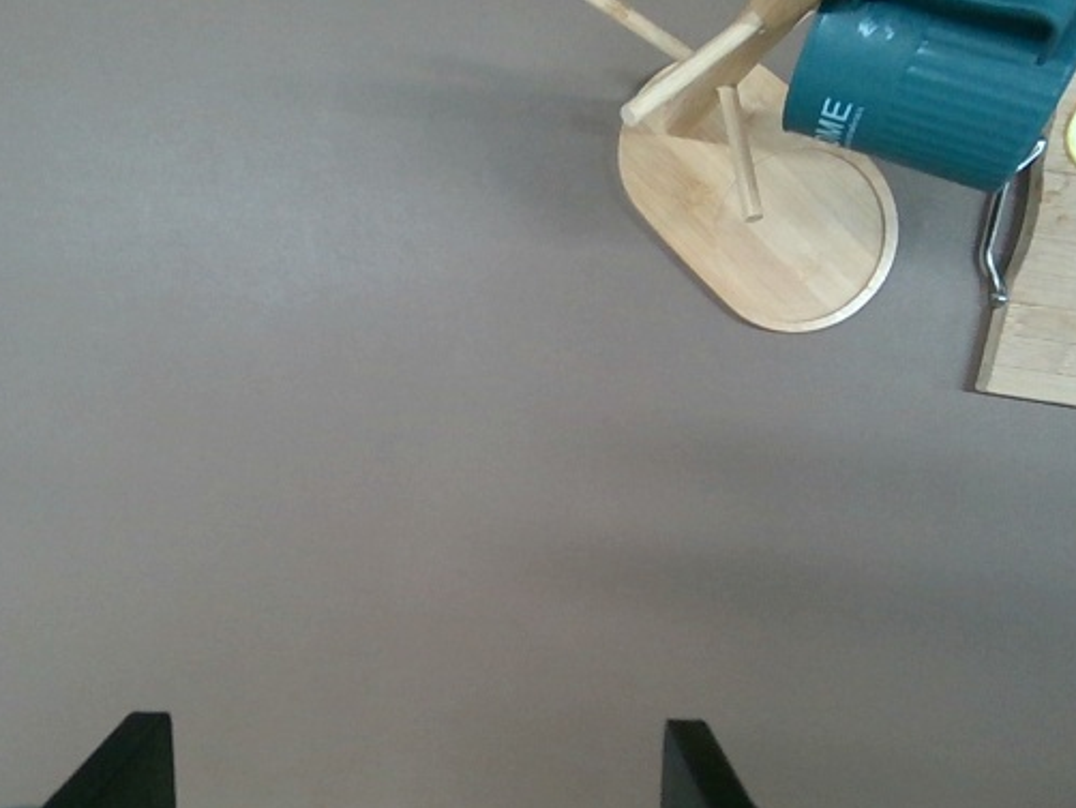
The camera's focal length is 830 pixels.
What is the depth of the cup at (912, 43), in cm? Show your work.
Real size ~ 9.6 cm
Opposite edges: (818, 14), (1063, 91)
Size in pixels = sqrt((1063 - 818)**2 + (91 - 14)**2) = 257 px
Distance = focal length * real size / size in pixels = 830 * 9.6 / 257 = 31.0 cm
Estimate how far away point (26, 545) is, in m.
0.67
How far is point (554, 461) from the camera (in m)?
0.63
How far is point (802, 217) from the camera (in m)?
0.58
